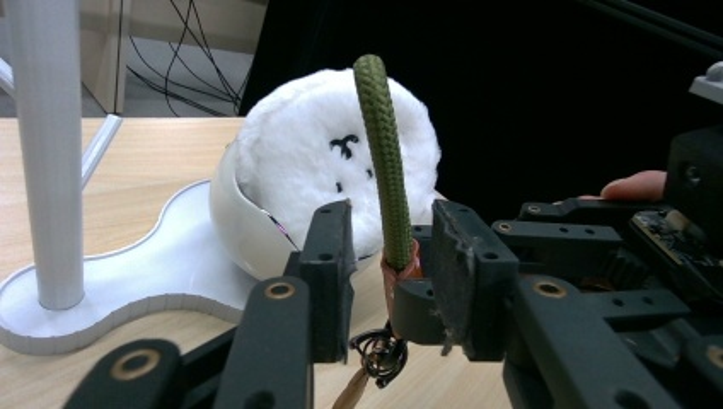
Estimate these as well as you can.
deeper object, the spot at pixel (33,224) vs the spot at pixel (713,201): The spot at pixel (33,224).
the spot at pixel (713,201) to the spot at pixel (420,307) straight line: 10.7 cm.
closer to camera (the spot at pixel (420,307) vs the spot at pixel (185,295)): The spot at pixel (420,307).
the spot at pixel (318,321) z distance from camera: 7.6 cm.
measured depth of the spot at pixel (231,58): 217.6 cm.
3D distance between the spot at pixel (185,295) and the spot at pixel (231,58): 223.8 cm.
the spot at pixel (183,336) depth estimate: 23.5 cm.
